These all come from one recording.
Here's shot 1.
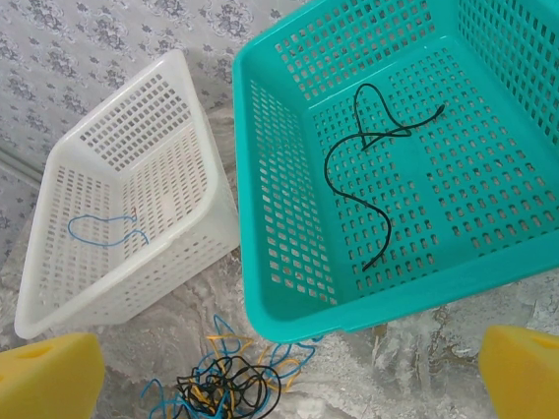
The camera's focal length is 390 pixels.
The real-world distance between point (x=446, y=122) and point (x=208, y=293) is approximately 30.2cm.
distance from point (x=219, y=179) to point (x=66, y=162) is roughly 36.8cm
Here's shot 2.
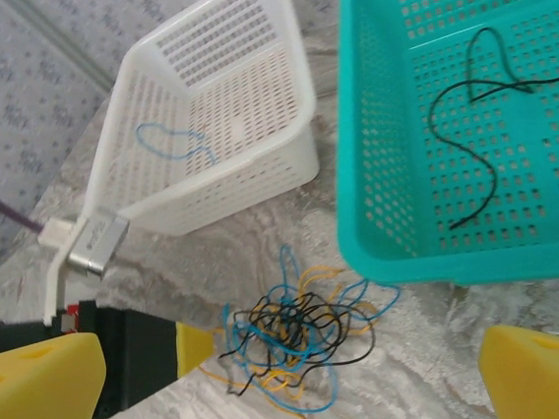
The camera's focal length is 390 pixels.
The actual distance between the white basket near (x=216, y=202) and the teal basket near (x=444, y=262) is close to 24.8cm.
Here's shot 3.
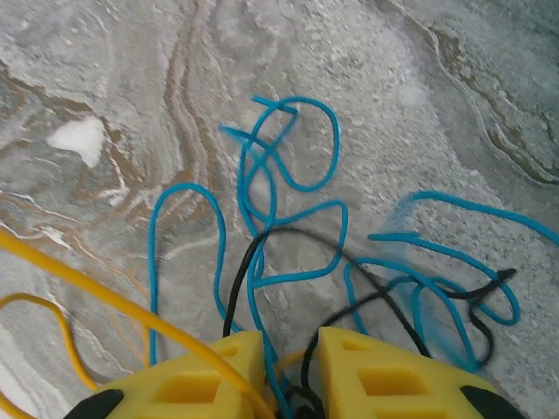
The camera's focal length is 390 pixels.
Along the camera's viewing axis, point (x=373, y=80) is 15.4cm out.
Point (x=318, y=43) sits 16.0cm from the camera.
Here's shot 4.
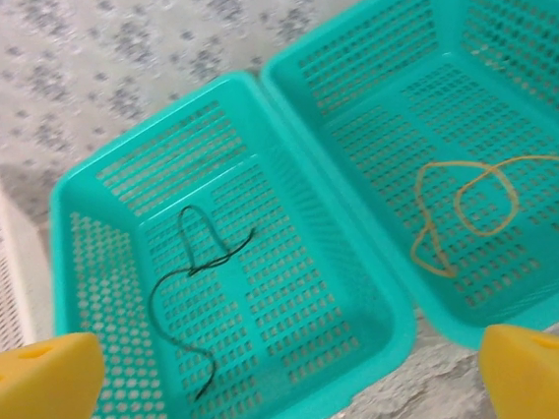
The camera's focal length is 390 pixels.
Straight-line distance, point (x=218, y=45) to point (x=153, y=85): 9.6cm.
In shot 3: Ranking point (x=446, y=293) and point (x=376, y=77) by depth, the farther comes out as point (x=376, y=77).
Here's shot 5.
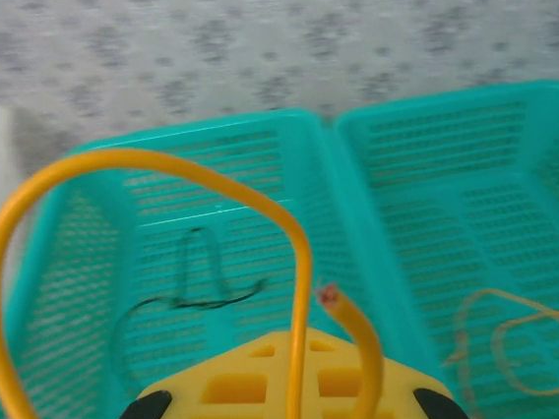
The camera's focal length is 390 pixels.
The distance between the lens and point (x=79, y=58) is 42.0cm.
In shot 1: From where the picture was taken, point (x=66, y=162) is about 58.4cm away.
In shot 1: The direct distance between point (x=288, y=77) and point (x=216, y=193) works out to 19.8cm.
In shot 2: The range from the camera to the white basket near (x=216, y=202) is 39.0cm.
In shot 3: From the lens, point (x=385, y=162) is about 14.0cm away.
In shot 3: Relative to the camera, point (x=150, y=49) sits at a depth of 15.6cm.
